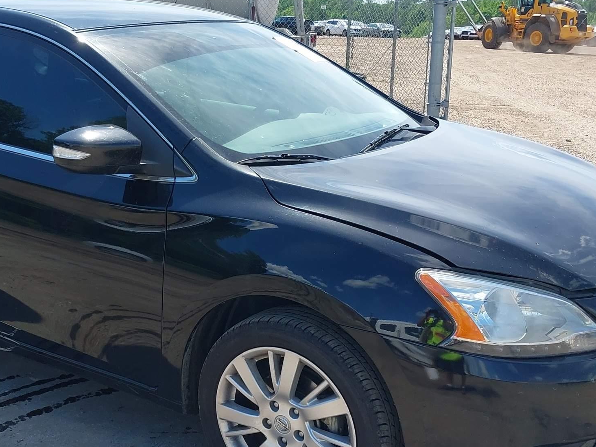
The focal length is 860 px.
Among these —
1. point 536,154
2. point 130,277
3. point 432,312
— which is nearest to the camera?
point 432,312

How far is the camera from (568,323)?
8.86 ft

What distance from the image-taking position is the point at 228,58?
3852 mm

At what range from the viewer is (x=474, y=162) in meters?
3.56

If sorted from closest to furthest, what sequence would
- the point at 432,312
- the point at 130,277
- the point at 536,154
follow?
1. the point at 432,312
2. the point at 130,277
3. the point at 536,154

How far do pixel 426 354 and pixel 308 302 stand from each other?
1.37 ft

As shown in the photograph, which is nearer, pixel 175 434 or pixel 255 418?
pixel 255 418

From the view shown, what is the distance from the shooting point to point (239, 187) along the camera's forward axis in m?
3.03

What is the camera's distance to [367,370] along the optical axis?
276 centimetres

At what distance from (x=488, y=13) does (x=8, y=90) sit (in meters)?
71.1

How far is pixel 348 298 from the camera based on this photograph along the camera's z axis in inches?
107

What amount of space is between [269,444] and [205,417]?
0.91ft

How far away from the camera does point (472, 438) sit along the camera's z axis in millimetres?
2657

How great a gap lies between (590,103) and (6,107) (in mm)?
16474

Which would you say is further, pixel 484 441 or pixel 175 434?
pixel 175 434

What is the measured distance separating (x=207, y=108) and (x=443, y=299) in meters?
1.28

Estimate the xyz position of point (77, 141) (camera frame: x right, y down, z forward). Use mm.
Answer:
(-780, -291, 2999)

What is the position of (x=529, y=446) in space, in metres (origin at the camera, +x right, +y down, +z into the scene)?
(0.70, 0.68, 2.66)

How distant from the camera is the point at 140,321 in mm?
3200

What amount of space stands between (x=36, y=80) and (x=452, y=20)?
682 cm

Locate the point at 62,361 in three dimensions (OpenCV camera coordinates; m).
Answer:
(-0.98, 0.57, 3.49)

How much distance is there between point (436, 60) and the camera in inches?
367
